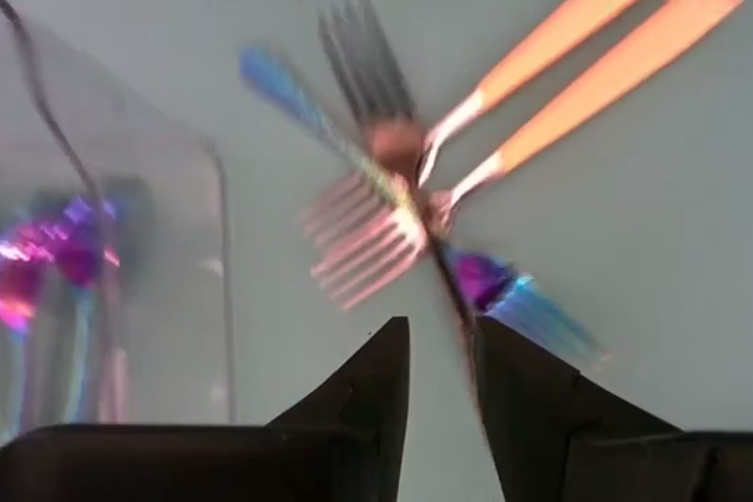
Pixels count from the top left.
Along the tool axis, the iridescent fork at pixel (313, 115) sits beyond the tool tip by 119 millimetres.
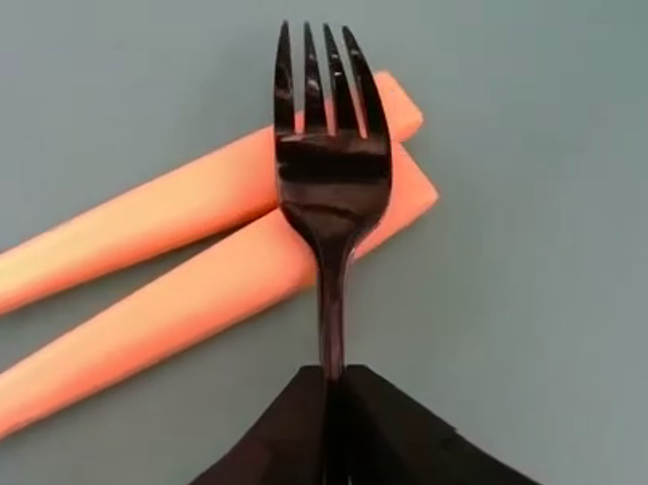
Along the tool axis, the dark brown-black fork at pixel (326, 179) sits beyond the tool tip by 16 millimetres.
